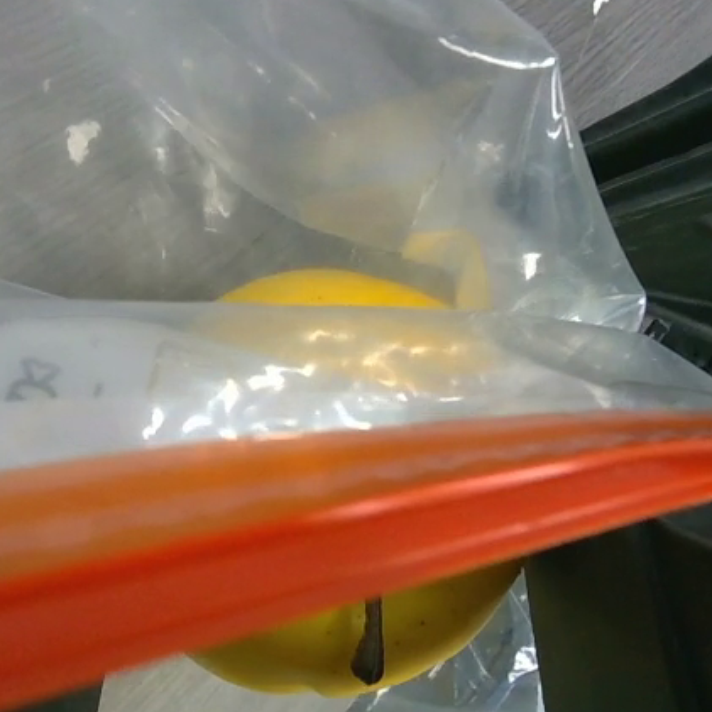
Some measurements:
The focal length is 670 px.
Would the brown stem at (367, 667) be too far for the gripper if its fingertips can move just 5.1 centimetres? yes
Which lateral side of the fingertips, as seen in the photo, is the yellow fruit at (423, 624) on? right
